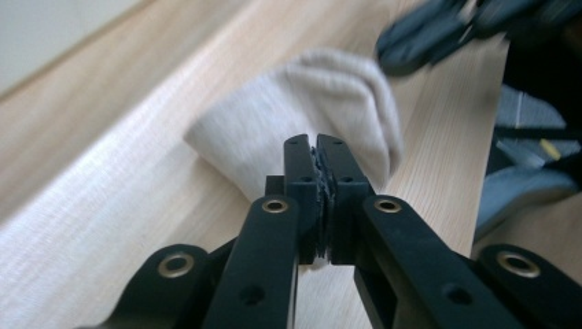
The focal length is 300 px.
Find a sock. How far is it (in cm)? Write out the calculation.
Position in the image: (309, 103)
Edge pixels: (184, 134), (397, 114)
Span in pixels = √((397 − 184)² + (134 − 114)²) = 214 px
Real span ≈ 8.6 cm
Depth = focal length × real span ÷ span in pixels = 300 × 8.6 ÷ 214 = 12.1 cm
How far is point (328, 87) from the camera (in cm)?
11.0
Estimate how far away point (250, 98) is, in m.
0.112
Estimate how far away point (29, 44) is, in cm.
12.6
